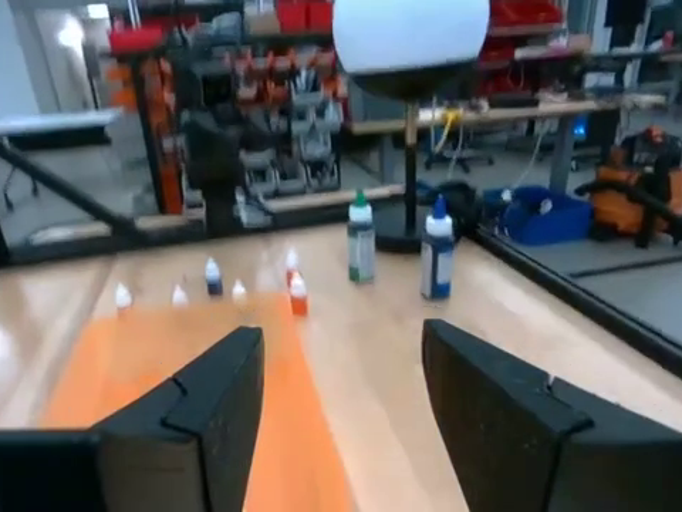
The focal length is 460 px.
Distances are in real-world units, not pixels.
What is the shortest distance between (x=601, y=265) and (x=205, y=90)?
7.809ft

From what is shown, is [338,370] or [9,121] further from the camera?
[9,121]

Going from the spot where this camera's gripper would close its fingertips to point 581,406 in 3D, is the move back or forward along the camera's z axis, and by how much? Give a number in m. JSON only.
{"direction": "back", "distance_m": 0.042}

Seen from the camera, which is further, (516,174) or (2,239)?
(516,174)

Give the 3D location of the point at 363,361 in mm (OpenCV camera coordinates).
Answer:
(20, 102, 447)

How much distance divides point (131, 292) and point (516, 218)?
98.69 inches

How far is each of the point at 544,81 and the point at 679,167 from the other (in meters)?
1.414

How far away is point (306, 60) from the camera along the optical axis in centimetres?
221.0

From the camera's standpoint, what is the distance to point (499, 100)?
280.3 centimetres

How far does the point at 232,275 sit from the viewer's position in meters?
0.635

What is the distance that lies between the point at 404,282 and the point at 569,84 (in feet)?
12.042

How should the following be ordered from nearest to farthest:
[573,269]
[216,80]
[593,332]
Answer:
1. [593,332]
2. [216,80]
3. [573,269]

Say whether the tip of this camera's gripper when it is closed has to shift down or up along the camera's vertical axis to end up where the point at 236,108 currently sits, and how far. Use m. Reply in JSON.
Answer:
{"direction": "up", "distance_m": 0.210}

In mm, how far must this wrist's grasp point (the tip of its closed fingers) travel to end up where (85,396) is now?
384

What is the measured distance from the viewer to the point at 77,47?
4.004 m

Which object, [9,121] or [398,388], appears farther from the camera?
[9,121]

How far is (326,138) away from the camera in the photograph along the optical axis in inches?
93.94

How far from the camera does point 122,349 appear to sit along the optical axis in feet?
1.425

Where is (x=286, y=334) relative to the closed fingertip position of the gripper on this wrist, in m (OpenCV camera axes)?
(-0.061, 0.066, 0.380)

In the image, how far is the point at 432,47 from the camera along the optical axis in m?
0.555

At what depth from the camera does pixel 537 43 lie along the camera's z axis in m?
3.698

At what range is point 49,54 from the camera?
3938mm

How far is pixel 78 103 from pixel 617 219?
4479 mm

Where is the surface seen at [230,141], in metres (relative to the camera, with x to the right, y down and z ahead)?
(-0.134, -0.138, 0.543)

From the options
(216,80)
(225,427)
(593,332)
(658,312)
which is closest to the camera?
(225,427)

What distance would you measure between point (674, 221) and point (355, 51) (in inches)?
99.83

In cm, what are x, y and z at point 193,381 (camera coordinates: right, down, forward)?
(-2.3, 2.0, 7.0)
